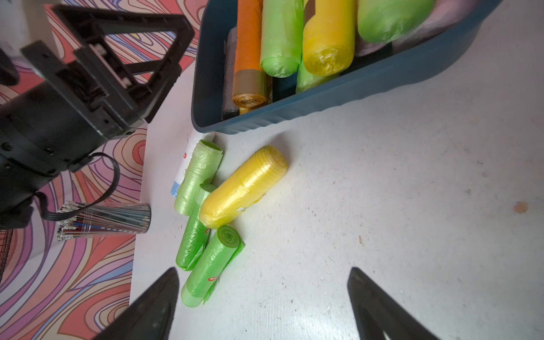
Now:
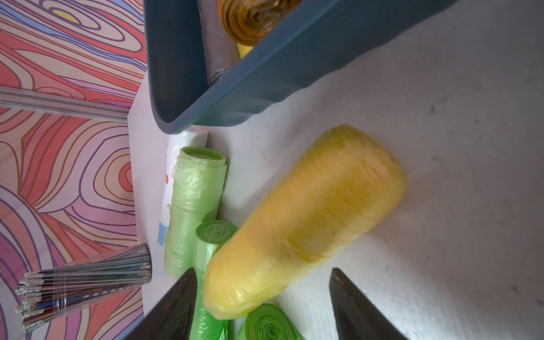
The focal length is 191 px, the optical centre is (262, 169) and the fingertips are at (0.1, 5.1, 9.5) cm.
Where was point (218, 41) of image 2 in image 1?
[230, 94]
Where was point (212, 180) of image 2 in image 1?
[213, 160]
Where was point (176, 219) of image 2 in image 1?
[188, 178]
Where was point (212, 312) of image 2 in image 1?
[202, 221]
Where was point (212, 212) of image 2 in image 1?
[209, 179]
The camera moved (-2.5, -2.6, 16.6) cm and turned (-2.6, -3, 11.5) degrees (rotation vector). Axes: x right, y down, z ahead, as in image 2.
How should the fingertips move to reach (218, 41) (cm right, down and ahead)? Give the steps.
Match in image 1: (230, 94)
Lens distortion: small
Corrected for the turn = (230, 94) rotated by (2.6, 3, -11.5) degrees = (224, 92)
Parallax in y = 92 - 41 = 51 px
Pixels from centre = 92 - 169 = -77 px
Depth = (focal length * move down - pixels from centre * move ahead) / parallax = (191 * (-2.6) - (-77) * 16.6) / 51 = (-496.6 - (-1278.2)) / 51 = 781.6 / 51 = 15.3 cm
Right of the camera ≈ -3.6 cm
Down from the camera ≈ -9.5 cm
From the fingertips = (right, down, depth) - fingertips = (-3.6, -9.5, 15.3) - (0.1, 5.1, 9.5) = (-3.7, -14.6, 5.8) cm
Between the fingers? no
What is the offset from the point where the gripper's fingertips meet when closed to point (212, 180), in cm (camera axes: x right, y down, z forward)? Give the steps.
Match in image 1: (213, 160)
Lens distortion: small, but non-square pixels can throw off triangulation
Depth ≈ 19.6 cm
Right of the camera = (x - centre x) * depth / focal length = (212 - 262) * 19.6 / 191 = -5.1 cm
Down from the camera = (y - centre y) * depth / focal length = (180 - 169) * 19.6 / 191 = 1.1 cm
From the fingertips = (right, down, depth) - fingertips = (-5.1, 1.1, 19.6) - (0.1, 5.1, 9.5) = (-5.2, -4.0, 10.1) cm
Between the fingers? no
